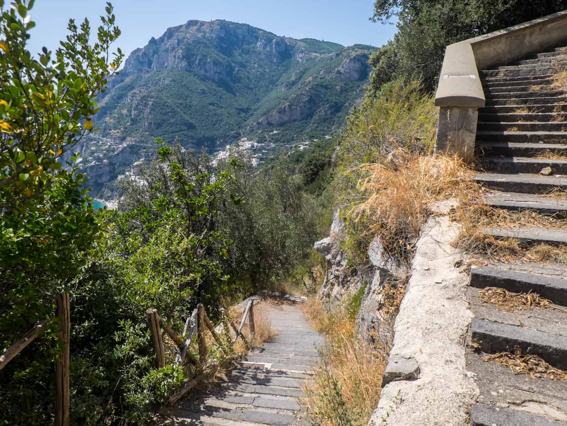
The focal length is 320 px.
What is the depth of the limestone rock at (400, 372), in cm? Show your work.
Opposite edges: (384, 371), (420, 371)
Actual size ≈ 24.1 cm
Size in pixels = 420 - 384 = 36 px
Depth = focal length · actual size / size in pixels = 320 · 24.1 / 36 = 214.2 cm
